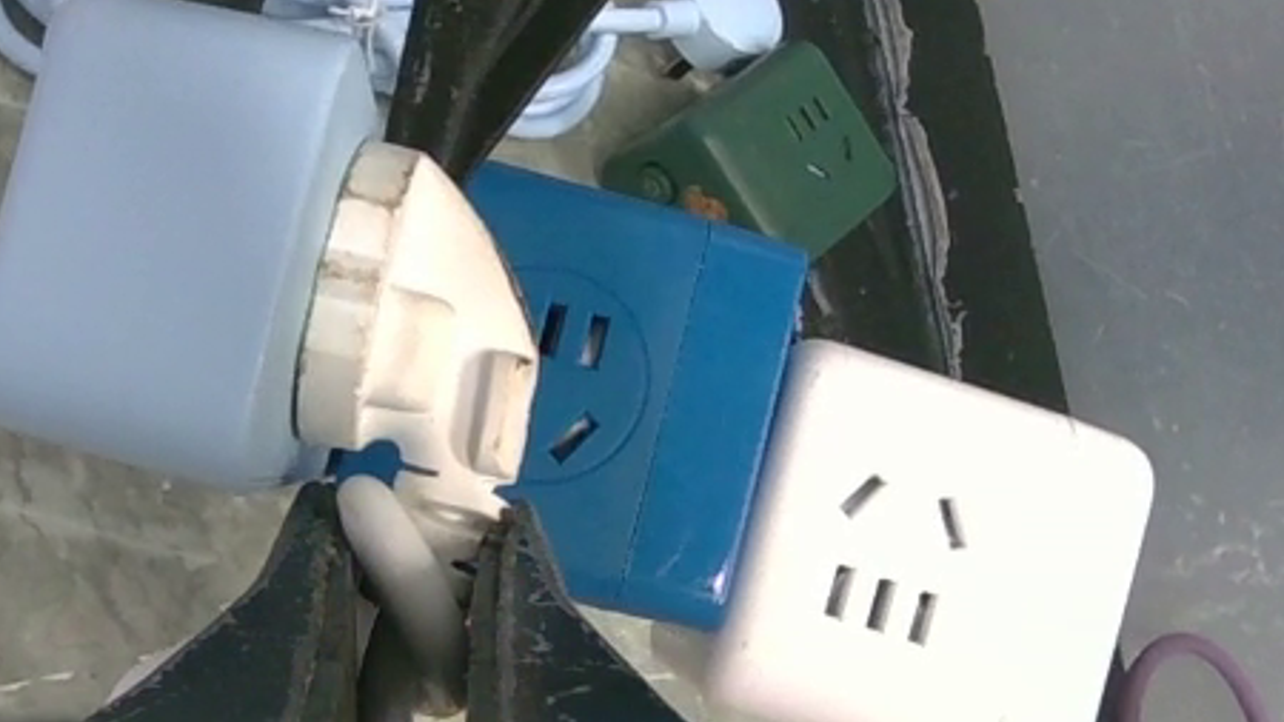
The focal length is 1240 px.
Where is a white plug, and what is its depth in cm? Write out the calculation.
Location: (954, 509)
Endpoints: (752, 522), (1118, 622)
Size in pixels = sqrt((1118 - 752)^2 + (622 - 522)^2) = 379 px
True size: about 5.6 cm
Distance from the camera = focal length * true size / size in pixels = 1240 * 5.6 / 379 = 18.3 cm
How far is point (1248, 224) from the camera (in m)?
0.526
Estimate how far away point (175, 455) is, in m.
0.109
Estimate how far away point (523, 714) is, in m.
0.083
